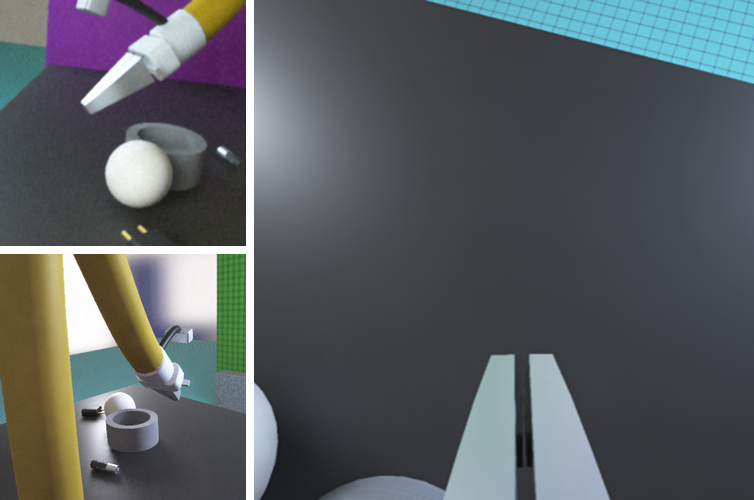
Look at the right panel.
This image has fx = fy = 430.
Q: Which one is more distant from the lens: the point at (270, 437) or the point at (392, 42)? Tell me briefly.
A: The point at (392, 42) is the more distant one.
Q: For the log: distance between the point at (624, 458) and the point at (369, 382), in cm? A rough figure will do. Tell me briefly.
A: It's about 11 cm.
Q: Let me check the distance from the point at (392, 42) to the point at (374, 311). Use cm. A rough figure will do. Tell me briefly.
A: Roughly 14 cm in a straight line.
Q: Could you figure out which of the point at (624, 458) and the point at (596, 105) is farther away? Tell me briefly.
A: The point at (596, 105) is further.
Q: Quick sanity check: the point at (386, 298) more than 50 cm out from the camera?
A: no
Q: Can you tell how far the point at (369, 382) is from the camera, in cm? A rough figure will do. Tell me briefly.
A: About 18 cm from the camera.
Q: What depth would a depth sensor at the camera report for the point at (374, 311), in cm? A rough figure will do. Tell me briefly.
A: Estimated at 19 cm.
